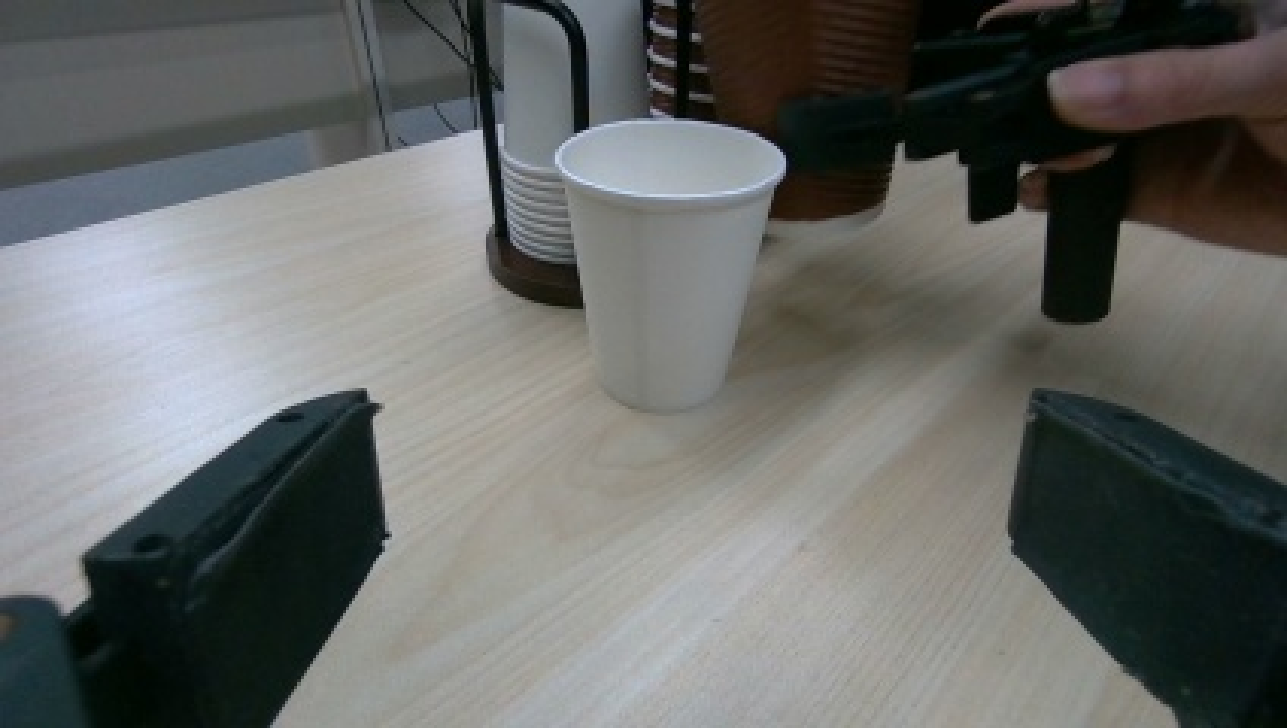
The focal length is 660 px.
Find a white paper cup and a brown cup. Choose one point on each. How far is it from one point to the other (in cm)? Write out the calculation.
White paper cup: pixel (678, 219), depth ~ 19.8 cm
Brown cup: pixel (793, 50), depth ~ 22.7 cm
Gap in the image plane ~ 7.8 cm
Depth gap = 22.7 - 19.8 = 2.9 cm
Straight-line distance = sqrt(gap in the image plane**2 + depth gap**2) = sqrt(7.8**2 + 2.9**2) = 8.3 cm
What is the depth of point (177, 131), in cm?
130.0
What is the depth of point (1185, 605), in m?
0.064
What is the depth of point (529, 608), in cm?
18.4
